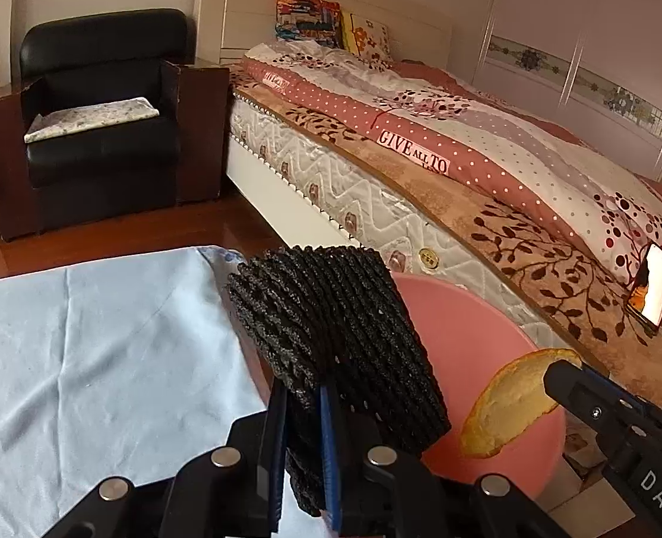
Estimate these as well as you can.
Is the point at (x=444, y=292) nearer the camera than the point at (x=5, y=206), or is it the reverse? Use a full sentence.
Of the point at (x=444, y=292) and the point at (x=5, y=206), the one in front from the camera's view is the point at (x=444, y=292).
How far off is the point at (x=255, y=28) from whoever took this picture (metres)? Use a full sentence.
From the viewpoint of this photo, the point at (x=255, y=28) is 1.536 m away.
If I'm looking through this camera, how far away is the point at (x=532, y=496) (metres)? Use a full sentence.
The scene depth at the point at (x=532, y=496) is 0.170 m.
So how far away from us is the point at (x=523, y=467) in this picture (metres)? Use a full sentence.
Relative to the camera, the point at (x=523, y=467) sits at a depth of 0.219 m.
